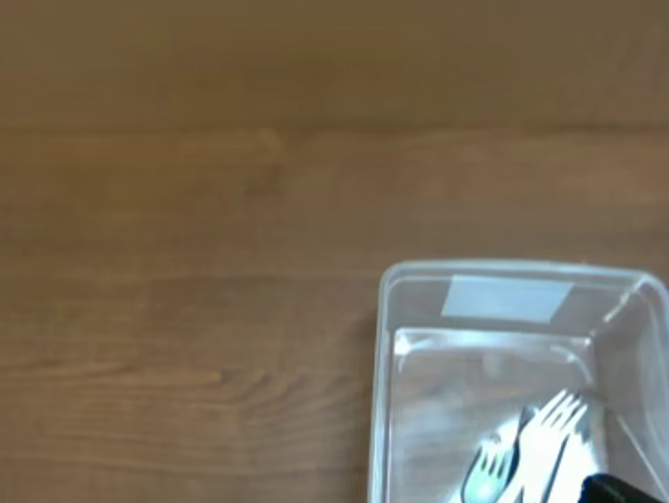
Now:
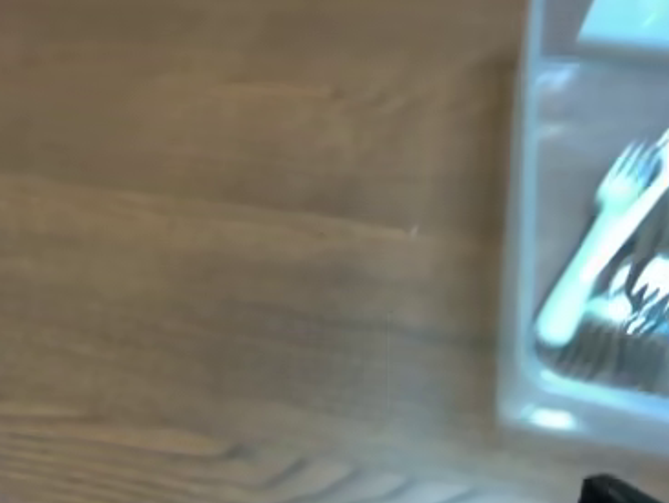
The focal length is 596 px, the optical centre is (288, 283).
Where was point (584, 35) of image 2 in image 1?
[447, 312]
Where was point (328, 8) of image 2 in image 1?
[214, 268]
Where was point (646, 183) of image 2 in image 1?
[508, 472]
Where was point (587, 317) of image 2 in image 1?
out of view
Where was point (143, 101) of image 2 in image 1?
[45, 398]
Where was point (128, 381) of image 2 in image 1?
out of view
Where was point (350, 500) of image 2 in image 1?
out of view
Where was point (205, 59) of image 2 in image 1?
[100, 342]
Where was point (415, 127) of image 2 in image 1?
[299, 414]
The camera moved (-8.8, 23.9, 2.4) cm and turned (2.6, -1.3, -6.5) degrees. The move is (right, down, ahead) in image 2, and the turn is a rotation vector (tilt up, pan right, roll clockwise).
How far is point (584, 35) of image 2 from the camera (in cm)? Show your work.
In image 1: (447, 312)
Lens distortion: small
With the camera's turn undone = (447, 312) rotated by (-2.6, 1.3, 6.5) degrees = (456, 358)
Parallax in y = 358 − 35 = 323 px
Pixels from centre = 358 − 283 = 75 px
Depth = (focal length × move down − pixels from centre × move ahead) ÷ parallax = (596 × 23.9 − 75 × 2.4) ÷ 323 = (14244.4 − 180) ÷ 323 = 14064.4 ÷ 323 = 43.5 cm
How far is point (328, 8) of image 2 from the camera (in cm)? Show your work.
In image 1: (214, 268)
Lens distortion: small
With the camera's turn undone = (214, 268) rotated by (-2.6, 1.3, 6.5) degrees = (228, 288)
Parallax in y = 288 − 8 = 280 px
Pixels from centre = 288 − 283 = 5 px
Depth = (focal length × move down − pixels from centre × move ahead) ÷ parallax = (596 × 23.9 − 5 × 2.4) ÷ 280 = (14244.4 − 12) ÷ 280 = 14232.4 ÷ 280 = 50.8 cm
